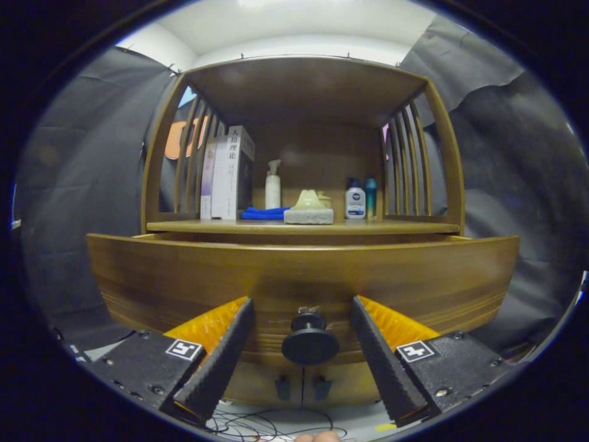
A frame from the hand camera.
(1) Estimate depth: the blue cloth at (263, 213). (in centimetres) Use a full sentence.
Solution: From the lens, the blue cloth at (263, 213) is about 45.7 centimeters away.
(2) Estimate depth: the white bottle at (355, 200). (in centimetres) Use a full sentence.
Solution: From the lens, the white bottle at (355, 200) is about 57.1 centimeters away.
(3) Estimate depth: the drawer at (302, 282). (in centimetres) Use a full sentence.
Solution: From the lens, the drawer at (302, 282) is about 14.8 centimeters away.
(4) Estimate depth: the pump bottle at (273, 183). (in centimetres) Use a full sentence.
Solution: From the lens, the pump bottle at (273, 183) is about 55.7 centimeters away.
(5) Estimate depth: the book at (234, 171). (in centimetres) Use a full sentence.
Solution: From the lens, the book at (234, 171) is about 44.4 centimeters away.
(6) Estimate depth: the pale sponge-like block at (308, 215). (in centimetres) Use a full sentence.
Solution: From the lens, the pale sponge-like block at (308, 215) is about 26.9 centimeters away.
